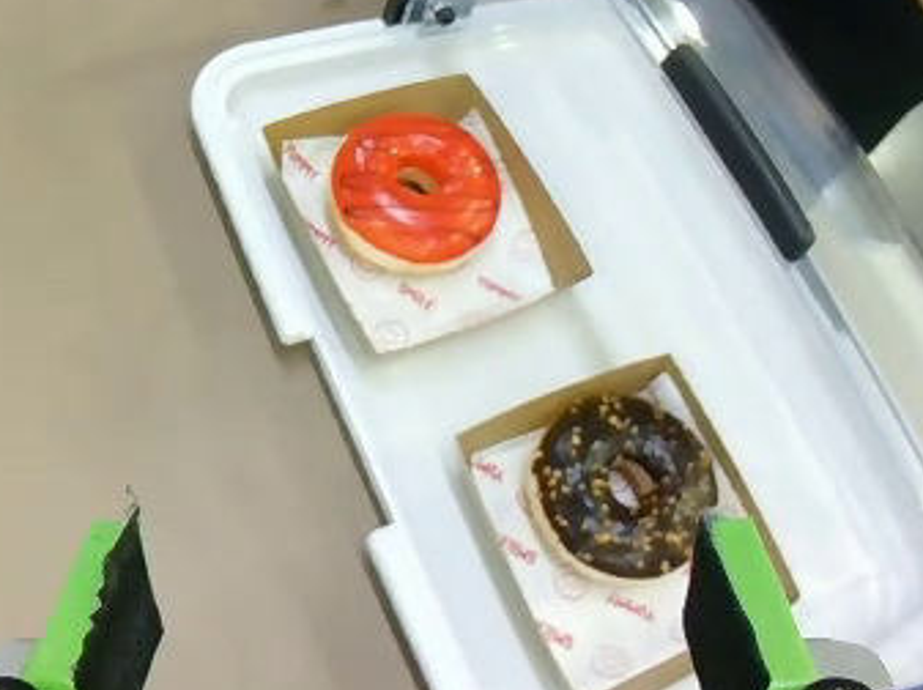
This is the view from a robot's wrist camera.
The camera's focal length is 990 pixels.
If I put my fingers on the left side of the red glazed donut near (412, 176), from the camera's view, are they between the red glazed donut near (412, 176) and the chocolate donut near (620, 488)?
No
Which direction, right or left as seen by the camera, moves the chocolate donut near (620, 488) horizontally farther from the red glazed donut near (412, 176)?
Right
